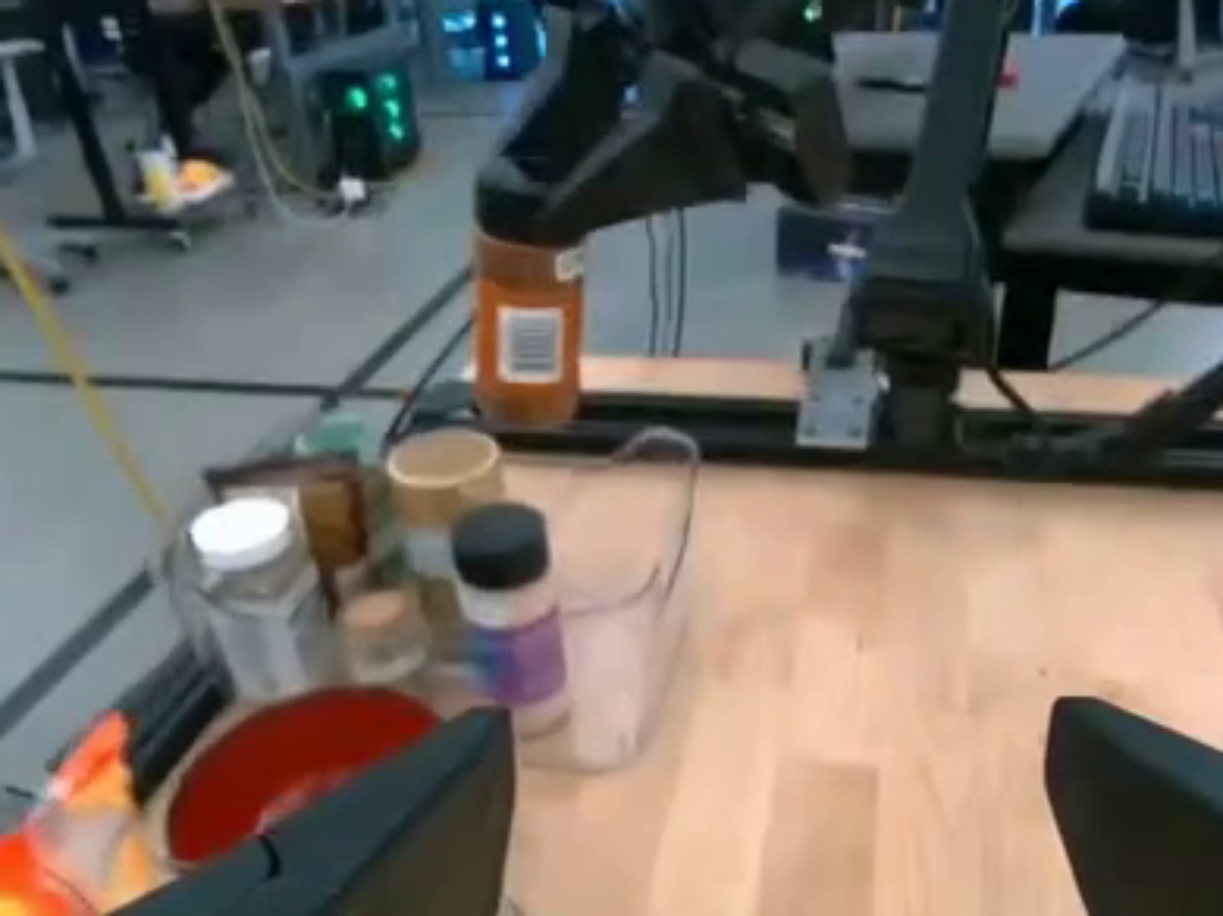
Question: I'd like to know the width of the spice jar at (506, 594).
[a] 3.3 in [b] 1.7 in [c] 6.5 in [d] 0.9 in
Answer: b

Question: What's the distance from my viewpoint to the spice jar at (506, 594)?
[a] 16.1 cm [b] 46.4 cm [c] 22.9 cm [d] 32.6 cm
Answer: b

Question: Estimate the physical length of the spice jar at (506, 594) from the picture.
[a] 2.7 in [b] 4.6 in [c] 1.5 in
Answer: b

